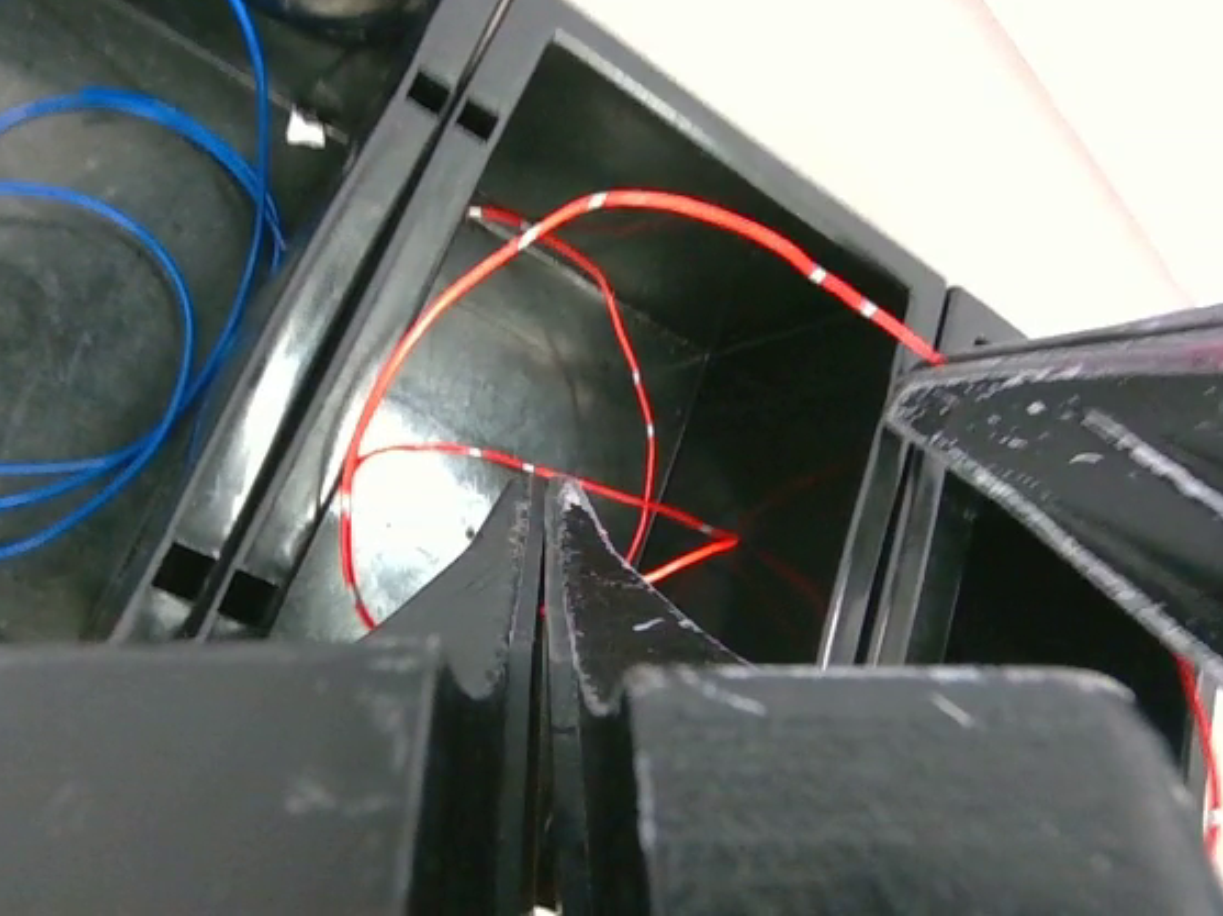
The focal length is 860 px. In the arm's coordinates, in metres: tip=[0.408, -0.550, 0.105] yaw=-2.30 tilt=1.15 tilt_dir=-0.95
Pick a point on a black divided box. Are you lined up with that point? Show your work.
Black divided box: at (978, 591)
Spot straight below the gripper: (418, 528)
Offset right in the picture ≈ 0.192 m
Offset up in the picture ≈ -0.016 m
Picture right, in the arm's axes = (cos(yaw), sin(yaw)) = (cos(-2.30), sin(-2.30)) = (-0.666, -0.746)
Picture up, in the arm's axes = (-sin(yaw), cos(yaw)) = (0.746, -0.666)
Move = offset right × picture right + offset up × picture up = 0.192 × (-0.666, -0.746) + (-0.016) × (0.746, -0.666) = (-0.140, -0.133) m
Target = tip + move = (0.408, -0.550) + (-0.140, -0.133) = (0.268, -0.683) m
Length of the move = √((-0.140)² + (-0.133)²) = 0.193 m
Lined up (within 0.02 m)? 0.193 ≥ 0.02, so no
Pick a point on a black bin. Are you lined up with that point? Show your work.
Black bin: at (769, 378)
Spot straight below the gripper: (418, 528)
Offset right in the picture ≈ 0.087 m
Offset up in the picture ≈ 0.040 m
Picture right, in the arm's axes = (cos(yaw), sin(yaw)) = (cos(-2.30), sin(-2.30)) = (-0.666, -0.746)
Picture up, in the arm's axes = (-sin(yaw), cos(yaw)) = (0.746, -0.666)
Move = offset right × picture right + offset up × picture up = 0.087 × (-0.666, -0.746) + 0.040 × (0.746, -0.666) = (-0.028, -0.092) m
Target = tip + move = (0.408, -0.550) + (-0.028, -0.092) = (0.380, -0.642) m
Length of the move = √((-0.028)² + (-0.092)²) = 0.096 m
Lined up (within 0.02 m)? 0.096 ≥ 0.02, so no
